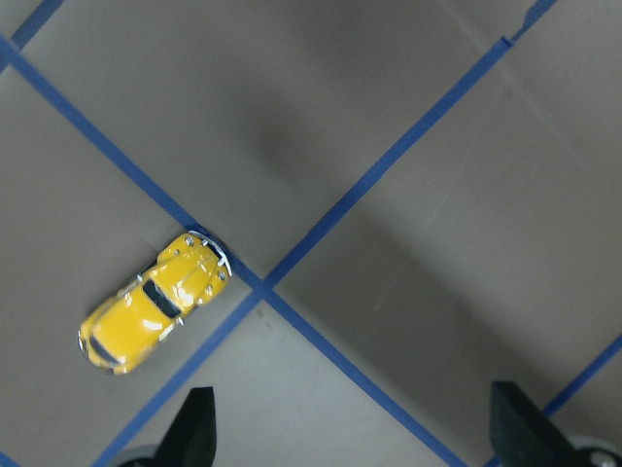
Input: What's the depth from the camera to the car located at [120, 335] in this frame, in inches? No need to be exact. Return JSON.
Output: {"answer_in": 12}
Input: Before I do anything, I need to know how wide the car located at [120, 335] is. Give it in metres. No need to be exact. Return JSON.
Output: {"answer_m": 0.04}
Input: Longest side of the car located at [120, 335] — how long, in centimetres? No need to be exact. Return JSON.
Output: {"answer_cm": 12}
